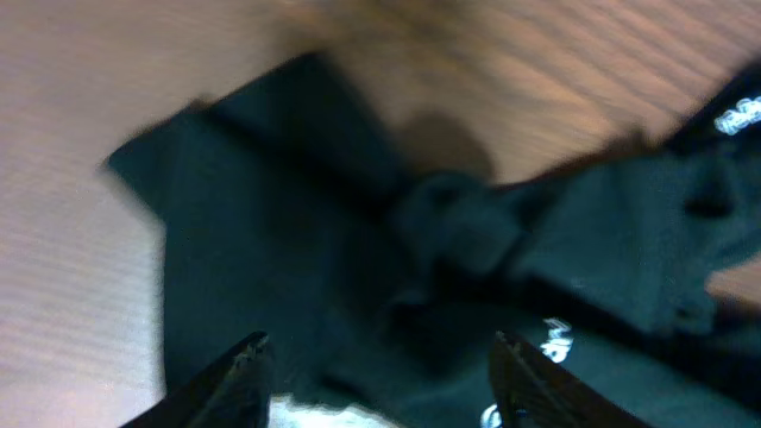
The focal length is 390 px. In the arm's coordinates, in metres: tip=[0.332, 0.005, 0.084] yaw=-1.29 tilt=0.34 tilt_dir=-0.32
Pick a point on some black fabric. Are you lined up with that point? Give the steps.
Black fabric: pixel (347, 256)
Where the gripper would land: (348, 265)
Gap right in the picture ≈ 0.000 m
Gap up in the picture ≈ 0.004 m
Picture right, in the arm's axes = (cos(yaw), sin(yaw)) = (cos(-1.29), sin(-1.29)) = (0.277, -0.961)
Picture up, in the arm's axes = (-sin(yaw), cos(yaw)) = (0.961, 0.277)
Move = gap right × picture right + gap up × picture up = 0.000 × (0.277, -0.961) + 0.004 × (0.961, 0.277) = (0.004, 0.001) m
New position = tip + move = (0.332, 0.005) + (0.004, 0.001) = (0.336, 0.006) m
Distance to move = √(0.004² + 0.001²) = 0.004 m
Lined up (within 0.02 m)? 0.004 < 0.02, so yes
